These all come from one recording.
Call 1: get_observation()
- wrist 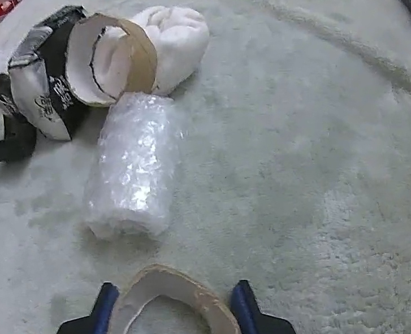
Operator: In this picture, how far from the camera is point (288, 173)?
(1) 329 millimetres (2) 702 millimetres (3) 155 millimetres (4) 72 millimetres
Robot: 3
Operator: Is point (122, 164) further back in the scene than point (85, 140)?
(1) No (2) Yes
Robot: 1
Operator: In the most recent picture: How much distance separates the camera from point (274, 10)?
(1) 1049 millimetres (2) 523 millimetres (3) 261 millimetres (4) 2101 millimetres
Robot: 3
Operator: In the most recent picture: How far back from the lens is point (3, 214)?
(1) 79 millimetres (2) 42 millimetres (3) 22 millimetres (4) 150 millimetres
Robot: 4
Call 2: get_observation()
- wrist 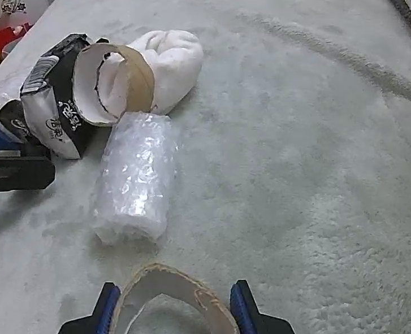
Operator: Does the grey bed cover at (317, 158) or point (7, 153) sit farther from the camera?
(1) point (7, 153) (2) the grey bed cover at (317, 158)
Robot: 1
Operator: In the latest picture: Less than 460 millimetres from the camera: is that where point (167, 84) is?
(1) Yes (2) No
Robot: 1
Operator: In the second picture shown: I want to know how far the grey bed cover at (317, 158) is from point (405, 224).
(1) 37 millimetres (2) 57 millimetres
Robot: 2
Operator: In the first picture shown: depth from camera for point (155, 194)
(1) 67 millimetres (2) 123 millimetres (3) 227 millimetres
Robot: 2
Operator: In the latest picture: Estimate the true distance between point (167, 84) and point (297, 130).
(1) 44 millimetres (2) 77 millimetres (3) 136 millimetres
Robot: 2
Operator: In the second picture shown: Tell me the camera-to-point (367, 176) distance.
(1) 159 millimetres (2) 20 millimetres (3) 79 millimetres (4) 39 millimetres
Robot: 1
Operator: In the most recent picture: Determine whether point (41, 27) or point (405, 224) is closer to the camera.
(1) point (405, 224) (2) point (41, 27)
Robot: 1
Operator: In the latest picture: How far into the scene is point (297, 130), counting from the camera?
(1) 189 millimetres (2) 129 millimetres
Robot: 1
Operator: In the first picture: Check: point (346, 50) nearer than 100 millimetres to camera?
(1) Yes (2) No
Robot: 2
